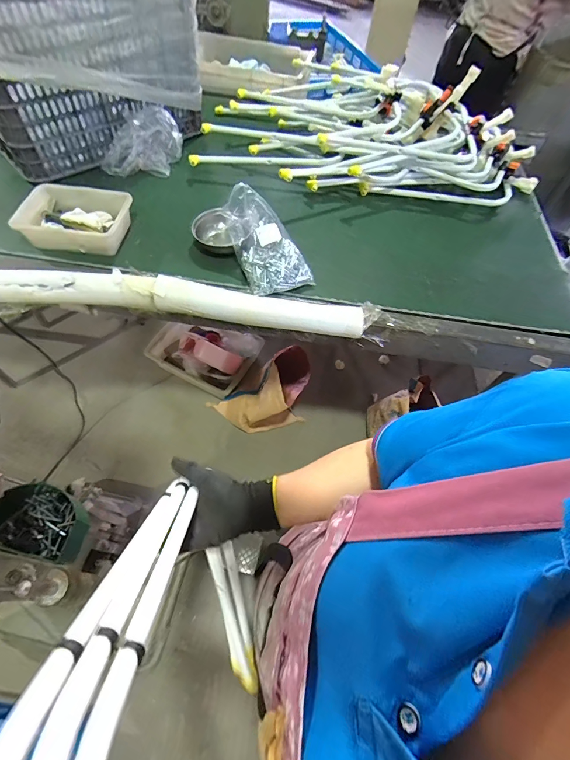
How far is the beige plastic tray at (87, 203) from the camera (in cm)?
83.6
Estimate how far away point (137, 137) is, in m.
0.95
